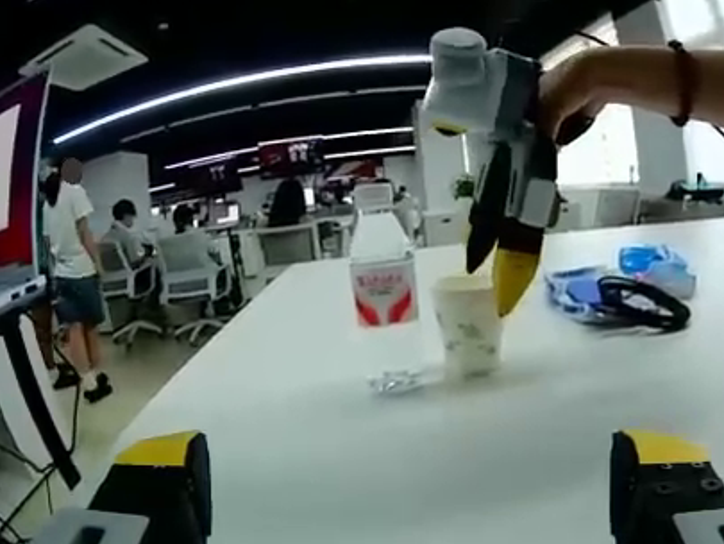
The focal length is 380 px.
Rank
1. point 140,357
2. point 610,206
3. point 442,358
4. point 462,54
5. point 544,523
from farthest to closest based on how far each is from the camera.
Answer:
point 140,357 > point 610,206 > point 442,358 > point 462,54 > point 544,523

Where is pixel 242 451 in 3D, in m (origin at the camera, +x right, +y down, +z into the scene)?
(-0.096, 0.136, 0.257)

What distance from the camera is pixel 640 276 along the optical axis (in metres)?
0.440

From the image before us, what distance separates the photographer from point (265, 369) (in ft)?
1.350

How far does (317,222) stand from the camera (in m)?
2.659

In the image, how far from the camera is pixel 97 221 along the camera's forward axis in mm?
4114

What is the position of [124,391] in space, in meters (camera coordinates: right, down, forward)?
(-1.580, 0.766, 2.028)

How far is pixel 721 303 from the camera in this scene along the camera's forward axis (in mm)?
339

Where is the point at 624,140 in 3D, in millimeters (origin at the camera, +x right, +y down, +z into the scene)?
(2431, -1248, 2767)

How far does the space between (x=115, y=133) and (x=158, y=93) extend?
3.701ft

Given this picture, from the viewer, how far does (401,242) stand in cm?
30.4

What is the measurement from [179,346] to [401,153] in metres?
3.811

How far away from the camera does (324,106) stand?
498.0 centimetres

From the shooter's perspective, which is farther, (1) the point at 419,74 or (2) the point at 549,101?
(1) the point at 419,74

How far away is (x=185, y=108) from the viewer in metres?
4.339

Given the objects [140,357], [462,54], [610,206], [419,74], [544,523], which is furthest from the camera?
[419,74]

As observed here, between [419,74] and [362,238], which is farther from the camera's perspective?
[419,74]

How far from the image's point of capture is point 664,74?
0.589ft

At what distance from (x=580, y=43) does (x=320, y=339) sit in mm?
4497

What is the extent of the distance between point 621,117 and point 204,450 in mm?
3928

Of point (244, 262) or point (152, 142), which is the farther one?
point (152, 142)

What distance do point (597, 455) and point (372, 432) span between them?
163 mm

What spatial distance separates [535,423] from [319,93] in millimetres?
5173
